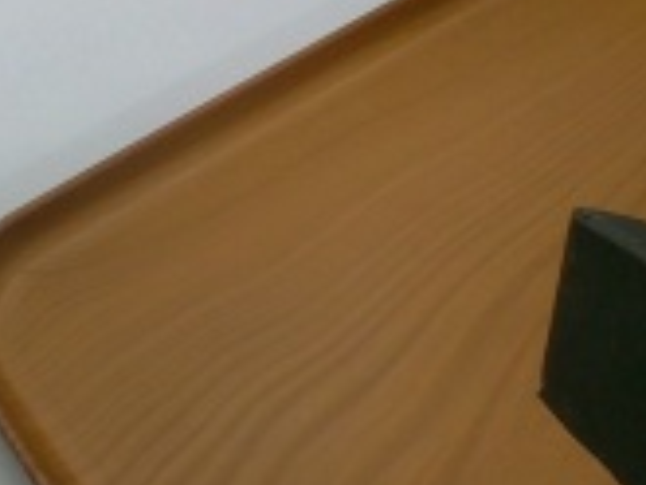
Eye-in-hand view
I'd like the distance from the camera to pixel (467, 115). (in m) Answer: That's 0.273 m.
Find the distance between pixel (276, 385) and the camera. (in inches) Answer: Depth: 8.4 in.
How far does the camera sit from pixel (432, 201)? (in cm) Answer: Close to 25.3 cm.
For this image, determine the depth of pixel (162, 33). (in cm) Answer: 27.8 cm from the camera.
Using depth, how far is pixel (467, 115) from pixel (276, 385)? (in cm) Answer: ~11.0 cm
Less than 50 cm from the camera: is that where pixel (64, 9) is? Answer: Yes
